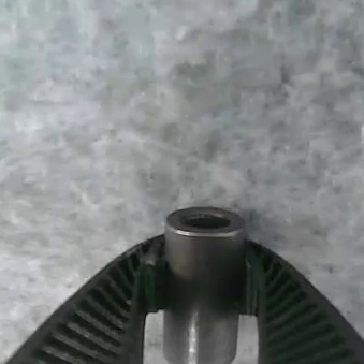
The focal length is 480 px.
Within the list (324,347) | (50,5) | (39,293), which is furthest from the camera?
(39,293)

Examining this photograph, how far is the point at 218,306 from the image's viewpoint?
4.31 inches

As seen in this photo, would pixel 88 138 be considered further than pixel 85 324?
Yes

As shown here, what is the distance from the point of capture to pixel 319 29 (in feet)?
0.334

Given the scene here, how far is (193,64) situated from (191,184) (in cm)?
2.9

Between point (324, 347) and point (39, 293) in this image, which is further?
point (39, 293)

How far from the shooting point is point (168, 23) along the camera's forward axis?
0.106m

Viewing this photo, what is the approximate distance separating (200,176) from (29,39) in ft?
0.160

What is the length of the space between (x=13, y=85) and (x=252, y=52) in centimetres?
5.5

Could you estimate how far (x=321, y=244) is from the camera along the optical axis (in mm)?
119

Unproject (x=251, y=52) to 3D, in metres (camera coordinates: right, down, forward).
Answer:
(0.015, -0.029, 0.105)

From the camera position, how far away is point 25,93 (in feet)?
0.383

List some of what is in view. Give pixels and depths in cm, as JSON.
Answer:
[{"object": "dark metal sleeve", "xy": [201, 288], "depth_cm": 10.8}]

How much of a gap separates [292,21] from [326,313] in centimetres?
6.2

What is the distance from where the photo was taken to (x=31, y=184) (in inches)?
4.87

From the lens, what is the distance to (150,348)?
0.135 metres

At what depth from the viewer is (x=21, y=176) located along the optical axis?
0.123m

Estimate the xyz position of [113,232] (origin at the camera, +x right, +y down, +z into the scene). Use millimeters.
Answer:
(-17, 13, 125)
